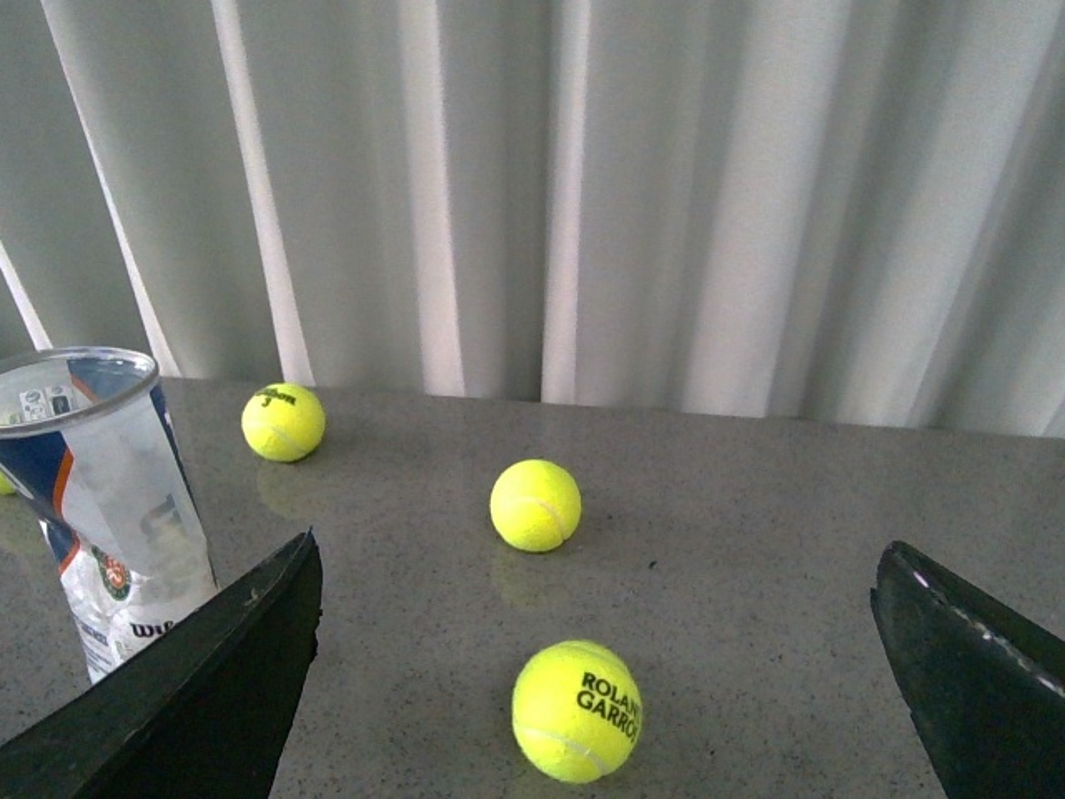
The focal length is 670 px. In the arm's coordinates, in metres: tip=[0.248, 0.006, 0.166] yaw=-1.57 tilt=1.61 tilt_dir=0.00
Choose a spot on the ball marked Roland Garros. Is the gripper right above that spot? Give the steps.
Ball marked Roland Garros: at (578, 709)
Spot straight below the gripper: below the image
Gap right in the image ≈ 0.009 m
Gap up in the image ≈ 0.130 m
Image right, in the arm's axes = (cos(yaw), sin(yaw)) = (cos(-1.57), sin(-1.57)) = (0.001, -1.000)
Image up, in the arm's axes = (-sin(yaw), cos(yaw)) = (1.000, 0.001)
Move = gap right × image right + gap up × image up = 0.009 × (0.001, -1.000) + 0.130 × (1.000, 0.001) = (0.130, -0.009) m
Target = tip + move = (0.248, 0.006) + (0.130, -0.009) = (0.378, -0.003) m
Distance to move = √(0.130² + (-0.009)²) = 0.130 m
Lined up (within 0.02 m)? 0.130 ≥ 0.02, so no
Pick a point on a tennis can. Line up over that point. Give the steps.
Tennis can: at (102, 498)
Spot straight below the gripper: below the image
Gap right in the image ≈ -0.182 m
Gap up in the image ≈ 0.136 m
Image right, in the arm's axes = (cos(yaw), sin(yaw)) = (cos(-1.57), sin(-1.57)) = (0.001, -1.000)
Image up, in the arm's axes = (-sin(yaw), cos(yaw)) = (1.000, 0.001)
Move = gap right × image right + gap up × image up = -0.182 × (0.001, -1.000) + 0.136 × (1.000, 0.001) = (0.136, 0.182) m
Target = tip + move = (0.248, 0.006) + (0.136, 0.182) = (0.384, 0.188) m
Distance to move = √(0.136² + 0.182²) = 0.227 m
Already lined up (within 0.02 m)? 0.227 ≥ 0.02, so no
